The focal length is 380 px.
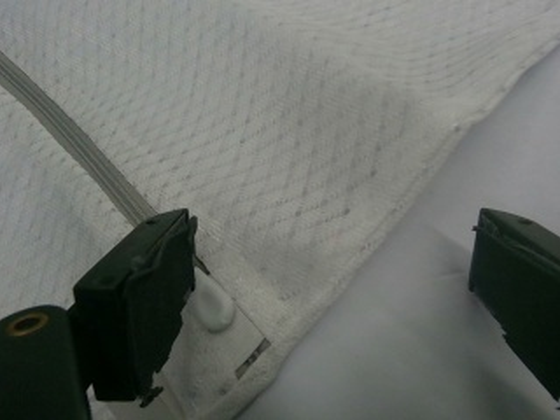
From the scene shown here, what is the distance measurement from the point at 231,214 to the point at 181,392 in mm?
49

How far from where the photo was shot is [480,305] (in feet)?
0.348

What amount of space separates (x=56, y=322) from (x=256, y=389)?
0.049 metres

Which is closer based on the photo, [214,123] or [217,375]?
[217,375]

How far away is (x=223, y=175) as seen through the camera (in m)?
0.124

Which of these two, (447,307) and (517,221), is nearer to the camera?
(517,221)

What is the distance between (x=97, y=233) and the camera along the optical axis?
0.391 feet

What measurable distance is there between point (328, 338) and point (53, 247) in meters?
0.092

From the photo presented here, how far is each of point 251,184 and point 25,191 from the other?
8.6 cm

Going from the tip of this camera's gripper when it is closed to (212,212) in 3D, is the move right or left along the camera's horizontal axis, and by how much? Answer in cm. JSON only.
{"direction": "left", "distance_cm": 3.5}

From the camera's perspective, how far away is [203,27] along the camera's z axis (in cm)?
14.6

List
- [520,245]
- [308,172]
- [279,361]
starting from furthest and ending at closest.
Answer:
[308,172], [279,361], [520,245]

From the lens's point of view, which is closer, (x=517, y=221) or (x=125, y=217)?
(x=517, y=221)

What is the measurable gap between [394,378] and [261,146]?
8.1cm

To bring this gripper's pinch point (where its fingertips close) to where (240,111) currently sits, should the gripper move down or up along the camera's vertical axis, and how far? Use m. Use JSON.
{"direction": "up", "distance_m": 0.041}

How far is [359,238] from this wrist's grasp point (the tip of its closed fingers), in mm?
14

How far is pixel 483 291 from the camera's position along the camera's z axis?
0.270 ft

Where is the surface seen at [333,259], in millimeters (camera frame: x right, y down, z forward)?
(14, 13, 99)

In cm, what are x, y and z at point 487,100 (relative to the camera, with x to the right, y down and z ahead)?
(6.4, -3.4, 11.4)

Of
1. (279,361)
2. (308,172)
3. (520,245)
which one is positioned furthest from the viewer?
(308,172)

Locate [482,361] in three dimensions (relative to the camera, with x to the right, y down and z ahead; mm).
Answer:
(56, 42, 101)

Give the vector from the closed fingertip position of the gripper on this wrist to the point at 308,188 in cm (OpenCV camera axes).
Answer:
(-0.6, -1.3, 0.2)

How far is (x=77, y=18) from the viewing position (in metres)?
0.173

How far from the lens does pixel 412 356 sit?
4.11 inches

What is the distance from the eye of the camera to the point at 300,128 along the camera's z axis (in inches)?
4.88

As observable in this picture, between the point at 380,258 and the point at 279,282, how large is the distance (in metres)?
0.031

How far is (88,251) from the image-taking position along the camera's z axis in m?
0.118
